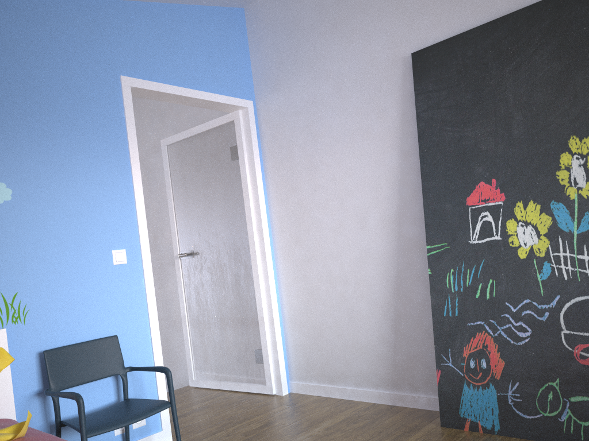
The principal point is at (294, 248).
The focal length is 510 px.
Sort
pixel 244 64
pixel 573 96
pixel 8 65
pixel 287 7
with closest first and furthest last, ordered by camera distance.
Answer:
pixel 573 96 → pixel 8 65 → pixel 287 7 → pixel 244 64

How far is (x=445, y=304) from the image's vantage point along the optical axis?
8.67ft

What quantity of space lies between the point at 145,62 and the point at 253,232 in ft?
4.31

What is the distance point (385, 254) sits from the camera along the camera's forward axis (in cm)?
306

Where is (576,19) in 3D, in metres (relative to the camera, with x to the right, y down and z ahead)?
(1.25, -1.01, 2.26)

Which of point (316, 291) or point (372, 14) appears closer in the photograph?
point (372, 14)

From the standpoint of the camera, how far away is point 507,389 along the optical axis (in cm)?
242

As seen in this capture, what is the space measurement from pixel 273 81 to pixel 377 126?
95 centimetres

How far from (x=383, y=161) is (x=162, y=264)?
250cm

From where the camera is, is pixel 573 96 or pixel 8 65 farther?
pixel 8 65

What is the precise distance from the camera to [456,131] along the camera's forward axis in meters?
2.62

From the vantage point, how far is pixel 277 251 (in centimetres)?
368

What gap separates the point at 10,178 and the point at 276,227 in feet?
5.73

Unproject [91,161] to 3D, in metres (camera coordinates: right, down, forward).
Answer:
(-1.10, -0.47, 2.75)

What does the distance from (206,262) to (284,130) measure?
122 centimetres

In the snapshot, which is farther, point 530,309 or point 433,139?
point 433,139

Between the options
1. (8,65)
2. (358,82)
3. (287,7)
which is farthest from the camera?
(287,7)

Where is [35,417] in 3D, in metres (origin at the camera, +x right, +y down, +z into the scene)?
(-1.23, 0.80, 2.42)

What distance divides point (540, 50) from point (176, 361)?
374 cm

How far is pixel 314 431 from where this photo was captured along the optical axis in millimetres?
2804

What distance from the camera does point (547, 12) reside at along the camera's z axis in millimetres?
2338

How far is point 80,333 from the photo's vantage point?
8.59ft

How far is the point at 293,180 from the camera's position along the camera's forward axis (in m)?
3.53
